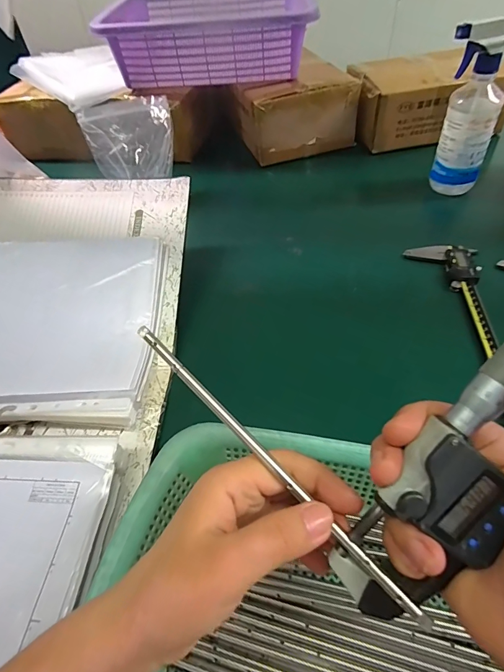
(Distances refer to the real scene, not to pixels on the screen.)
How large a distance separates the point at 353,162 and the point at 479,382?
69.5cm

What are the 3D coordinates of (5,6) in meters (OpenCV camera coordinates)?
(-0.558, -0.746, 0.850)

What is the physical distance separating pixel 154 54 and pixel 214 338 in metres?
0.543

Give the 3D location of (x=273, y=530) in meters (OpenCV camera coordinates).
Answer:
(0.009, 0.079, 0.158)

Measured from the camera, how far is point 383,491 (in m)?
0.169

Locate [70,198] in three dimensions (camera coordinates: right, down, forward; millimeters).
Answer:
(-255, -194, 536)

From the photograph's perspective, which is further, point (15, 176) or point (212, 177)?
point (212, 177)

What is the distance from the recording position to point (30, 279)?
18.56 inches

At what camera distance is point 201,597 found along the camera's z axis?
148mm

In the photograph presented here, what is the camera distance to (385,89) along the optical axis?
66.4 cm

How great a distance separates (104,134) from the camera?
0.609m

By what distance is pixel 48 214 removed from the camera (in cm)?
52.2

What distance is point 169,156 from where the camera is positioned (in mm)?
651

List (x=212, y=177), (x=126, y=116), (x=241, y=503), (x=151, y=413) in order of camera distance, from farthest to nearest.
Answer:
(x=212, y=177) → (x=126, y=116) → (x=151, y=413) → (x=241, y=503)

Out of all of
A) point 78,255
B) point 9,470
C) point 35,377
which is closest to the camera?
point 9,470

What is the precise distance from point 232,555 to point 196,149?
32.04 inches

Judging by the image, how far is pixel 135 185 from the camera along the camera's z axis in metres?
0.539

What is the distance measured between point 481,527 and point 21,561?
0.306 meters

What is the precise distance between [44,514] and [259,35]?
737 millimetres

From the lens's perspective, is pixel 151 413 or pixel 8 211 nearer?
pixel 151 413

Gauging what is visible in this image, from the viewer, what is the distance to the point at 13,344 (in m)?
0.444

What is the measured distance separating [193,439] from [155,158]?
0.541 m

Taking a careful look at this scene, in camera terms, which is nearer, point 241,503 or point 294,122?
point 241,503
